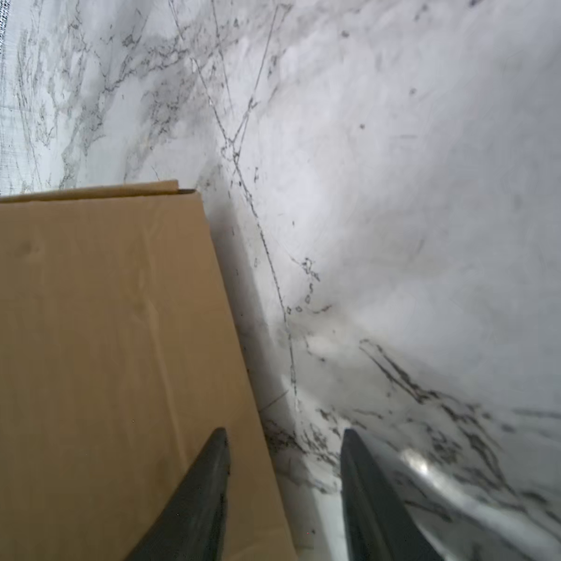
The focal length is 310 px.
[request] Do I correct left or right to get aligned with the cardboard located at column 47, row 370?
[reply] left
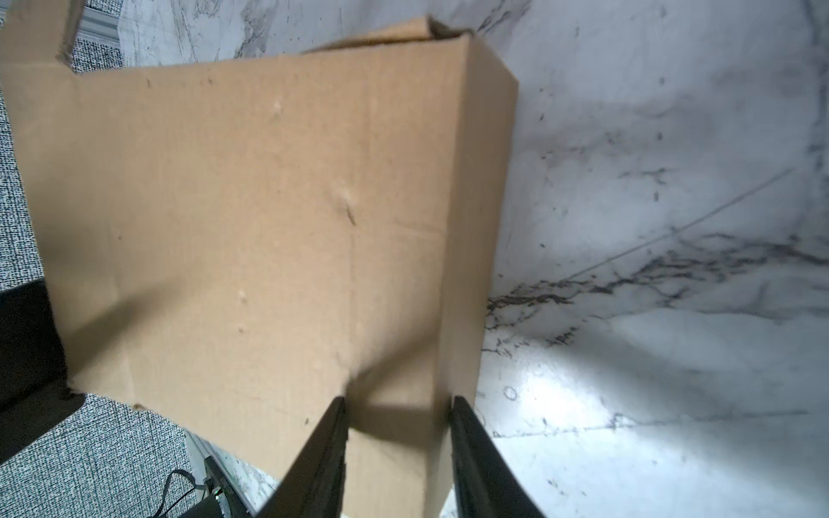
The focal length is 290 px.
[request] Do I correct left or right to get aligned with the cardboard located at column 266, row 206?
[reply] left
